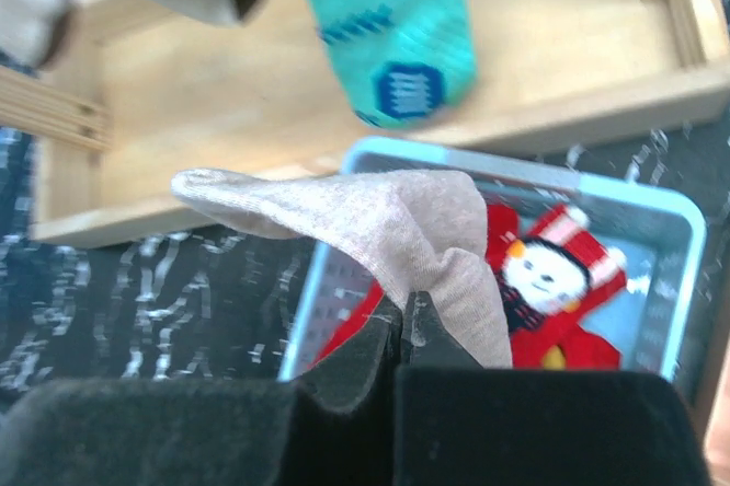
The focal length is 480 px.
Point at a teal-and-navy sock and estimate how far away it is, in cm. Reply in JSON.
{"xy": [396, 32], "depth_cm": 27.6}
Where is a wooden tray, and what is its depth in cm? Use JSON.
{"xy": [605, 54], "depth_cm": 34.1}
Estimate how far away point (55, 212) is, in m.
0.433
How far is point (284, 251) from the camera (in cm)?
40.5
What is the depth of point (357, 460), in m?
0.053
